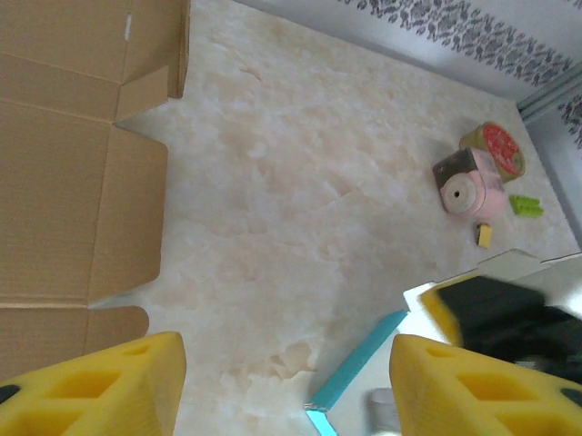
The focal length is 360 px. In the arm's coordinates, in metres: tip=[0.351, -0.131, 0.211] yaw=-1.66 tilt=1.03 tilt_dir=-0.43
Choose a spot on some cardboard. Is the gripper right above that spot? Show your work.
Cardboard: at (64, 182)
Going straight down, the gripper lands at: (151, 385)
Error right in the image ≈ -0.088 m
Error up in the image ≈ 0.136 m
Image right, in the arm's axes = (cos(yaw), sin(yaw)) = (cos(-1.66), sin(-1.66)) = (-0.089, -0.996)
Image up, in the arm's axes = (-sin(yaw), cos(yaw)) = (0.996, -0.089)
Move = error right × image right + error up × image up = -0.088 × (-0.089, -0.996) + 0.136 × (0.996, -0.089) = (0.143, 0.076) m
New position = tip + move = (0.351, -0.131) + (0.143, 0.076) = (0.494, -0.055) m
Distance to move = √(0.143² + 0.076²) = 0.162 m
Lined up (within 0.02 m)? 0.162 ≥ 0.02, so no
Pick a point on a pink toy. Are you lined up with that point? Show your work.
Pink toy: at (468, 186)
Going straight down, the gripper lands at: (151, 385)
Error right in the image ≈ 0.330 m
Error up in the image ≈ 0.232 m
Image right, in the arm's axes = (cos(yaw), sin(yaw)) = (cos(-1.66), sin(-1.66)) = (-0.089, -0.996)
Image up, in the arm's axes = (-sin(yaw), cos(yaw)) = (0.996, -0.089)
Move = error right × image right + error up × image up = 0.330 × (-0.089, -0.996) + 0.232 × (0.996, -0.089) = (0.202, -0.349) m
New position = tip + move = (0.351, -0.131) + (0.202, -0.349) = (0.553, -0.480) m
Distance to move = √(0.202² + (-0.349)²) = 0.403 m
Lined up (within 0.02 m)? 0.403 ≥ 0.02, so no
